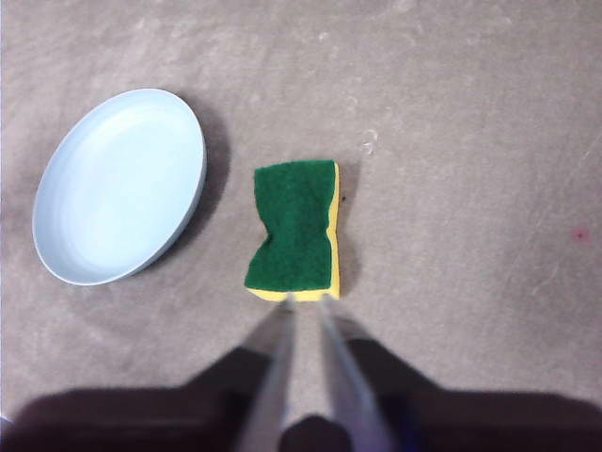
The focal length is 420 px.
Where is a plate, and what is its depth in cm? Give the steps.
Position in the image: (119, 188)
Endpoints: (60, 277), (179, 99)
Size in pixels = sqrt((179 - 60)**2 + (277 - 99)**2) = 214 px
True size ~ 19.5 cm
Depth = focal length * true size / size in pixels = 420 * 19.5 / 214 = 38.3 cm
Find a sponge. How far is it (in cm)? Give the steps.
Position in the image: (295, 261)
Endpoints: (292, 162), (292, 292)
Size in pixels = 292 - 162 = 130 px
True size ~ 9.8 cm
Depth = focal length * true size / size in pixels = 420 * 9.8 / 130 = 31.7 cm
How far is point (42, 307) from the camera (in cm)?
41.6
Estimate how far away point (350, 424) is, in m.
0.091
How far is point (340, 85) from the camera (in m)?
0.372
